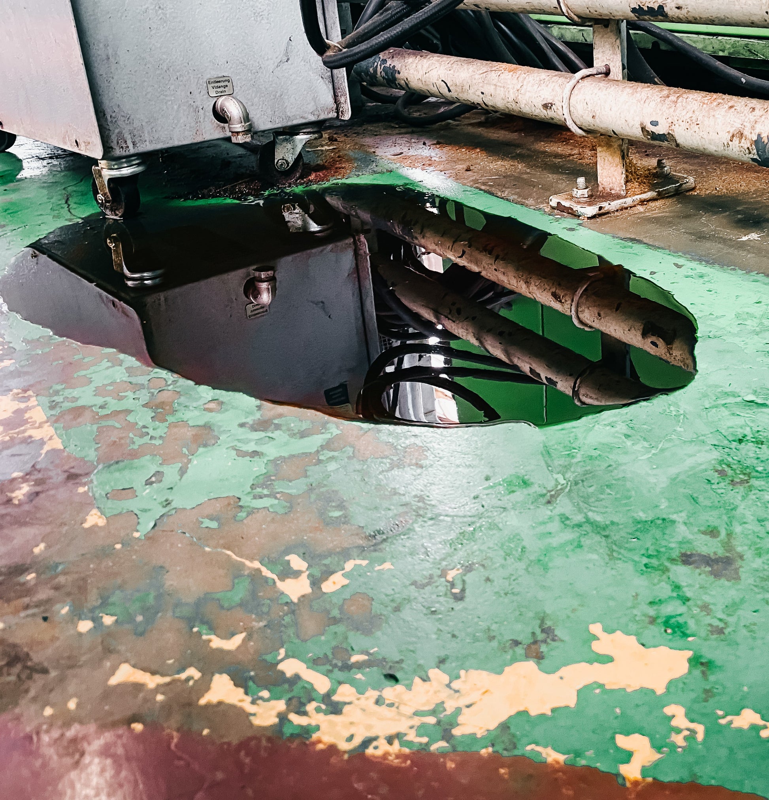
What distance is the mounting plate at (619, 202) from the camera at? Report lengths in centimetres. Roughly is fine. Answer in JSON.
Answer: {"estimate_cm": 180}
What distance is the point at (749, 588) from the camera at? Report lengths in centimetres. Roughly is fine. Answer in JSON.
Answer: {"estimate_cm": 108}
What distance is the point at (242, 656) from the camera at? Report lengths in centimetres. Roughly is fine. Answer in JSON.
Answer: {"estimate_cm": 108}
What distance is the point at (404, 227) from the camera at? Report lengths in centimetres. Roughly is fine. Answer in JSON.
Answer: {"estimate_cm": 183}
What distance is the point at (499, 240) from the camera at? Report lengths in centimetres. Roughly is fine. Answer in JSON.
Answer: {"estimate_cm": 174}
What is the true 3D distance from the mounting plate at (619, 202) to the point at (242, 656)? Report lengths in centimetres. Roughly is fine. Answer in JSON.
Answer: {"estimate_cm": 99}
